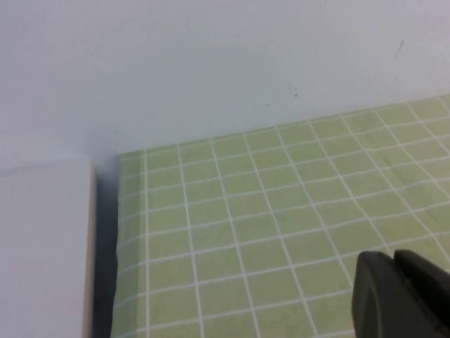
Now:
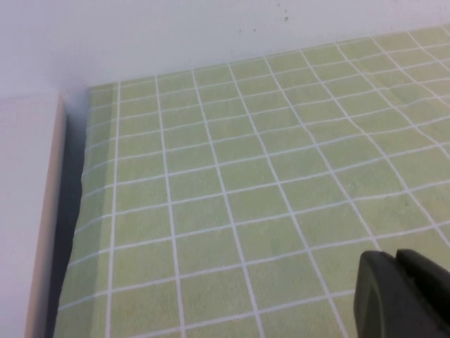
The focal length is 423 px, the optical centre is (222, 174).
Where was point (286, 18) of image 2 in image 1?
[296, 95]
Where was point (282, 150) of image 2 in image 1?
[294, 231]
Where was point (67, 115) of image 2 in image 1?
[97, 178]
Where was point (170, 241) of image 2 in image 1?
[198, 324]
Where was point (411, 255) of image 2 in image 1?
on the gripper
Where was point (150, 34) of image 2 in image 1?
[174, 110]
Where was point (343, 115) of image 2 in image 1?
[348, 196]
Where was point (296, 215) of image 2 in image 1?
[308, 302]
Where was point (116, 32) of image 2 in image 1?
[144, 109]
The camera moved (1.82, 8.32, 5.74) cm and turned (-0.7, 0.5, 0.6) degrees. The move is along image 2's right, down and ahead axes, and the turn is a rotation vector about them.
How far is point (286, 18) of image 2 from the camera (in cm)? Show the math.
Match in image 1: (296, 95)
Lens distortion: small
Without the rotation = (296, 95) rotated by (0.7, -0.5, -0.6) degrees = (292, 89)
Shift in y = 89 - 18 = 71 px
Pixels from centre = 89 - 174 = -85 px
Depth = (focal length × move down - pixels from centre × move ahead) / shift = (423 × 8.32 - (-85) × 5.74) / 71 = (3519.36 - (-487.9)) / 71 = 4007.26 / 71 = 56.4 cm
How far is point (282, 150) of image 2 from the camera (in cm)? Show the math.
Match in image 1: (294, 231)
Lens distortion: small
Without the rotation = (294, 231) rotated by (0.7, -0.5, -0.6) degrees = (291, 225)
Shift in y = 225 - 150 = 75 px
Pixels from centre = 225 - 174 = 51 px
Depth = (focal length × move down - pixels from centre × move ahead) / shift = (423 × 8.32 - 51 × 5.74) / 75 = (3519.36 - 292.74) / 75 = 3226.62 / 75 = 43.0 cm
